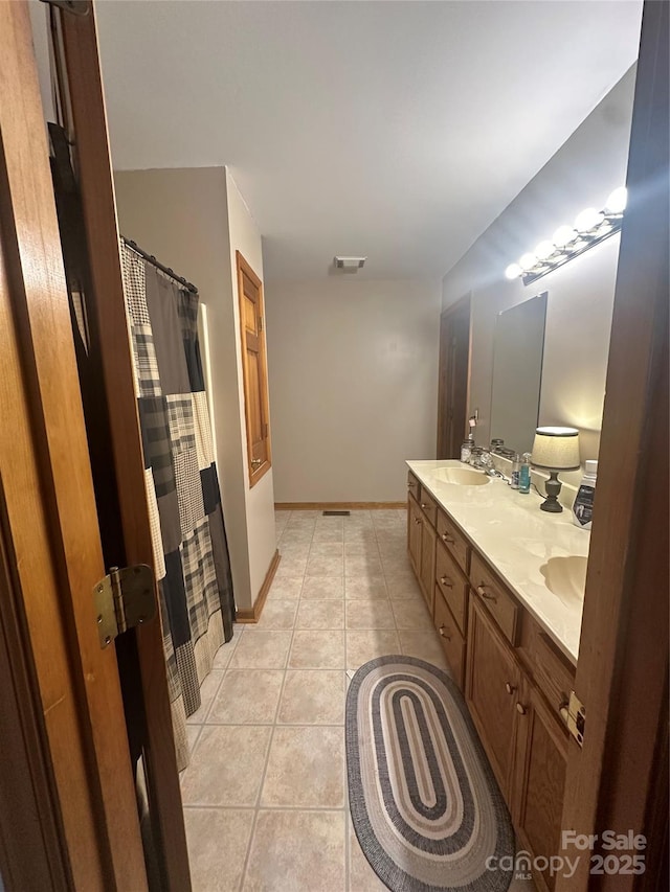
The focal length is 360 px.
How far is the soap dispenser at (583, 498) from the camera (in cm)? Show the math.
Edges: (588, 459), (580, 526)
Actual size ≈ 27.5 cm
Apparent size = √((588 - 580)² + (526 - 459)²) = 67 px
Distance = focal length · actual size / apparent size = 360 · 27.5 / 67 = 147.8 cm
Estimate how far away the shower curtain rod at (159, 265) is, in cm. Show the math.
Edges: (120, 238), (197, 293)
Actual size ≈ 41.2 cm
Apparent size = √((197 - 120)² + (293 - 238)²) = 95 px
Distance = focal length · actual size / apparent size = 360 · 41.2 / 95 = 156.1 cm
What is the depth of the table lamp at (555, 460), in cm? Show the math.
Edges: (555, 426), (555, 513)
Actual size ≈ 39.8 cm
Apparent size = 513 - 426 = 87 px
Distance = focal length · actual size / apparent size = 360 · 39.8 / 87 = 164.7 cm
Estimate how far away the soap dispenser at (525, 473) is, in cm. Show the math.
Edges: (524, 453), (524, 493)
Actual size ≈ 22.5 cm
Apparent size = 493 - 453 = 40 px
Distance = focal length · actual size / apparent size = 360 · 22.5 / 40 = 202.5 cm
